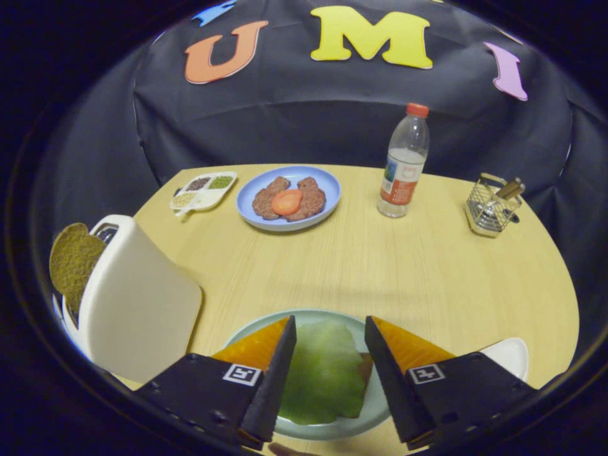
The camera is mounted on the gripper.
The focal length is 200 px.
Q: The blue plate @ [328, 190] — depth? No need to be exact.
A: Roughly 41 cm.
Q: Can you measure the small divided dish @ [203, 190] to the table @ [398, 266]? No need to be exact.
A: Around 46 cm.
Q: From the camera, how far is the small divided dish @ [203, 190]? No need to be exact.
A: 45 cm from the camera.
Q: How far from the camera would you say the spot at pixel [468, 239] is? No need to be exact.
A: The camera is 29 cm from the spot at pixel [468, 239].
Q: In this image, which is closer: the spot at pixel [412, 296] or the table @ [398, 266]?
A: The spot at pixel [412, 296].
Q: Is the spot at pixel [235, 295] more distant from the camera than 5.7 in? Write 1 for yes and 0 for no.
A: 1
